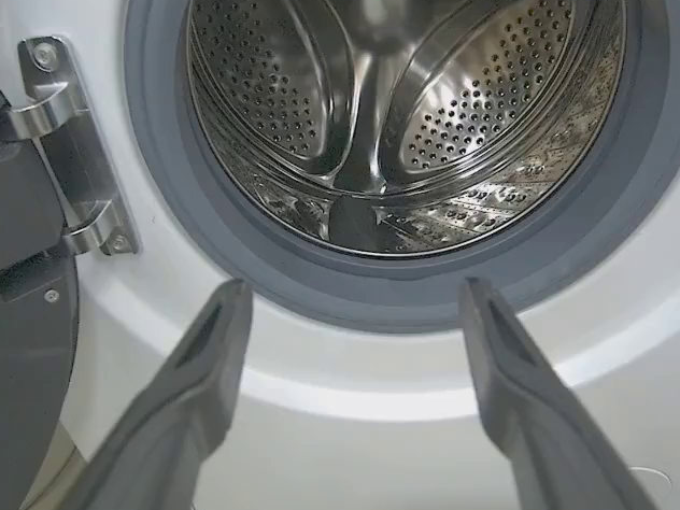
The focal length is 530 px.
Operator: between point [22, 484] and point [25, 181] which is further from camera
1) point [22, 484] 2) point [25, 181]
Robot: 1
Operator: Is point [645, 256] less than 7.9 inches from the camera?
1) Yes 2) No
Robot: 2
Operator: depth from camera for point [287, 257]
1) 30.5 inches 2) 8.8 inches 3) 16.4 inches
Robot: 3
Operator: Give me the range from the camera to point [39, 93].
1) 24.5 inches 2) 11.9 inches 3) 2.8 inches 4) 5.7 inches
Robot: 2
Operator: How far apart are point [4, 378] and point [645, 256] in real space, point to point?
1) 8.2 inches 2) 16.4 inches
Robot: 2
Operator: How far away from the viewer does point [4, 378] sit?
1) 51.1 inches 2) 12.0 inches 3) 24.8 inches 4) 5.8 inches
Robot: 2
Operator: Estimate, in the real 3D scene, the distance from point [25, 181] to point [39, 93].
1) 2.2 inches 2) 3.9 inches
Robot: 1
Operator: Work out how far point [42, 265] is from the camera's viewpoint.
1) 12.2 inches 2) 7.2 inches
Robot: 1
